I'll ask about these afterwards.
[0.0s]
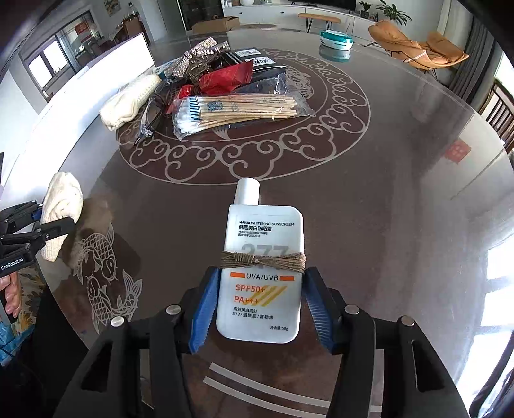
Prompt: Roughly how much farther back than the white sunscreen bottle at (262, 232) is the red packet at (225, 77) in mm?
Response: ~45 millimetres.

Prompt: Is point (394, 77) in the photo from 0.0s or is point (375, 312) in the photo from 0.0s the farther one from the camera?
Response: Point (394, 77) in the photo from 0.0s.

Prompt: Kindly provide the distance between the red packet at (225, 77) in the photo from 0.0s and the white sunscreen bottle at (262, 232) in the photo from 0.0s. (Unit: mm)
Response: ~165 millimetres.

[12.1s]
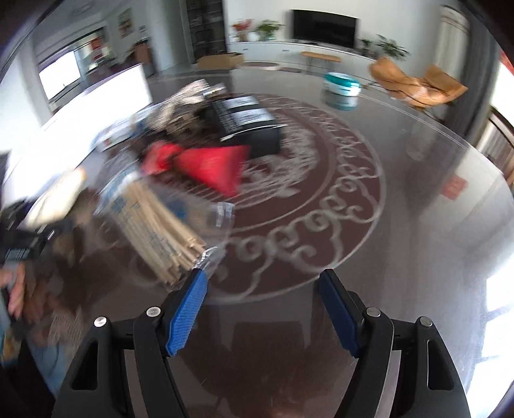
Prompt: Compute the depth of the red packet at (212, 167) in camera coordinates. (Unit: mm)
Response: ~143 millimetres.

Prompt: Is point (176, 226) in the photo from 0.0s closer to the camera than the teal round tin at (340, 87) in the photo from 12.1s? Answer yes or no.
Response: Yes.

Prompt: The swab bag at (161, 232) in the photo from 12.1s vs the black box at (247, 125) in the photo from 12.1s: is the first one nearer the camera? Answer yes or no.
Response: Yes.

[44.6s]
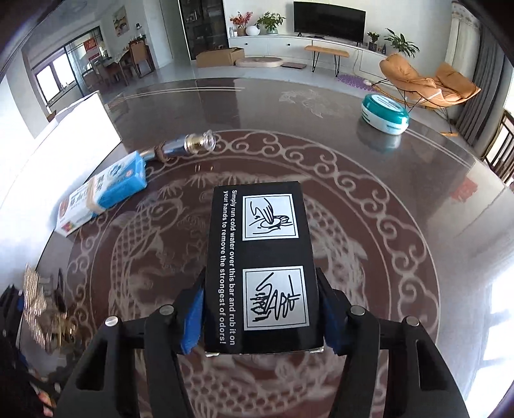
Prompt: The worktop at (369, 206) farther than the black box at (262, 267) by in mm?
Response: ~58 millimetres.

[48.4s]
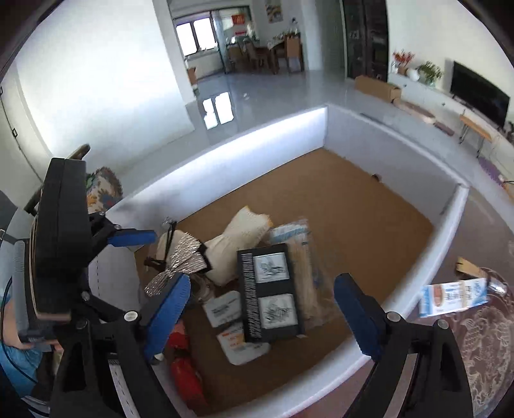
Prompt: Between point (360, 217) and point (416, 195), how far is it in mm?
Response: ~118 millimetres.

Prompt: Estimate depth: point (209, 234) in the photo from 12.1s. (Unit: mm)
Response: ~141 millimetres.

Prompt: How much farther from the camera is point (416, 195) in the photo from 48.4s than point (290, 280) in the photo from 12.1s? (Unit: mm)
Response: 133 millimetres.

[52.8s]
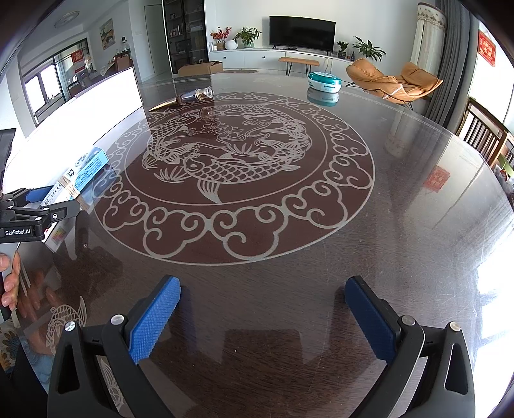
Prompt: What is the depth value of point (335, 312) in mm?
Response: ~103 millimetres.

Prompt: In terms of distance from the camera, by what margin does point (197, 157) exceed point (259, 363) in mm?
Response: ~102 millimetres.

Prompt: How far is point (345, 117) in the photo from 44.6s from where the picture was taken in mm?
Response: ~226 millimetres.

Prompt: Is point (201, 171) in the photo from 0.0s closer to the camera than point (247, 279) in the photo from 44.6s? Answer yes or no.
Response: No.

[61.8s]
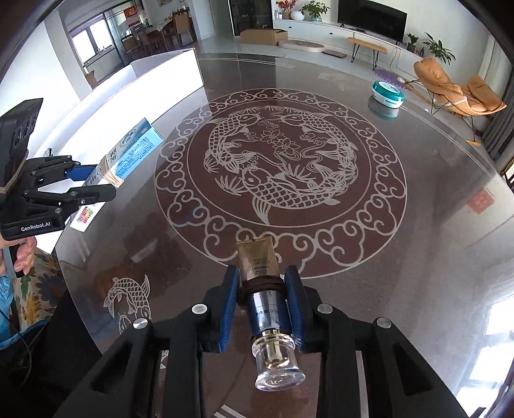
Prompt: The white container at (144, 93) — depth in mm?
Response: ~258 millimetres.

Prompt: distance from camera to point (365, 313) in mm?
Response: ~150 millimetres.

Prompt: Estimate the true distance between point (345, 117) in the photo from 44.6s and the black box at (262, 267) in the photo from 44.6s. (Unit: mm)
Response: ~241 millimetres.

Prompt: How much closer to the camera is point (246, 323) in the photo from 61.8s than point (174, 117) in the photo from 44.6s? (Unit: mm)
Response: 98 millimetres.

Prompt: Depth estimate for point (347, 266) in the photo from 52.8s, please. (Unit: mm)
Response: ~119 millimetres.

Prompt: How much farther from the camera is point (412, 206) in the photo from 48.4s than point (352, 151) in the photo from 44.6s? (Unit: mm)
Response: 73 millimetres.

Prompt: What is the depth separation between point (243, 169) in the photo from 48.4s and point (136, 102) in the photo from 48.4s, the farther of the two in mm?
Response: ~928 millimetres.

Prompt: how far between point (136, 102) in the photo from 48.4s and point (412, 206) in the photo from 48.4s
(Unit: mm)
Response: ~2002 millimetres.

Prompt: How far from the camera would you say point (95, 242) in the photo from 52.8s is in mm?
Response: ~130 millimetres.

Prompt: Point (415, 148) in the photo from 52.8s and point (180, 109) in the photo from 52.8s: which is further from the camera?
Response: Point (180, 109) in the photo from 52.8s.

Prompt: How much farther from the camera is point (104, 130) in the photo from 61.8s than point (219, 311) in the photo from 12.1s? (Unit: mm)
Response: 120 millimetres.

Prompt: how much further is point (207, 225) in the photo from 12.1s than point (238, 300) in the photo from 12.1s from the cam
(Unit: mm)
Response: ~31 millimetres.

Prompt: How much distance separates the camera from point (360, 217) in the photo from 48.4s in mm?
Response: ~267 millimetres.

